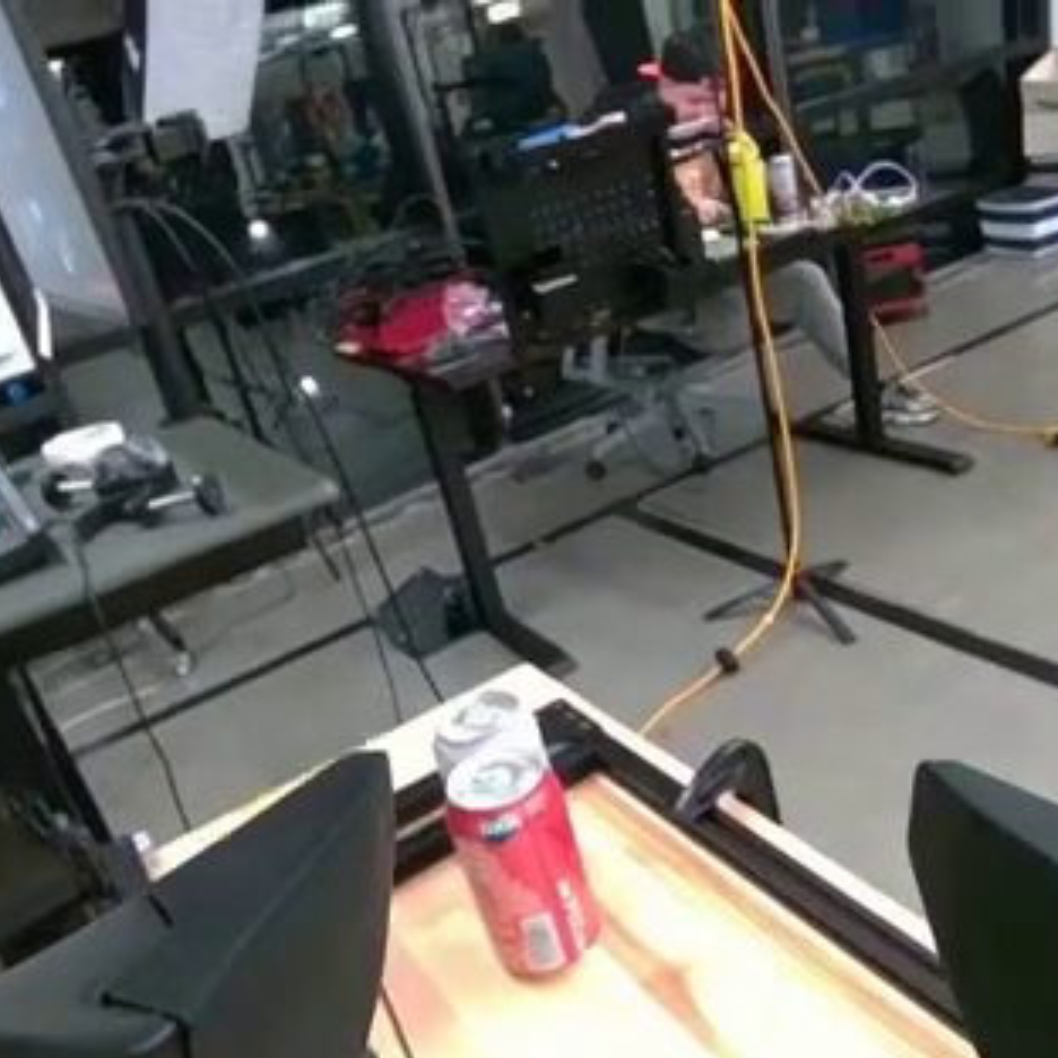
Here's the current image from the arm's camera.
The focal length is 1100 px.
How much is the width of the canned beverage at 506,815?
a) 0.04 m
b) 0.06 m

b)

Now determine: the can at 785,188 or the canned beverage at 506,815, which is farther from the camera?
a) the can
b) the canned beverage

a)

Tell me the actual length of the canned beverage at 506,815.
a) 0.09 m
b) 0.06 m
c) 0.13 m

c)

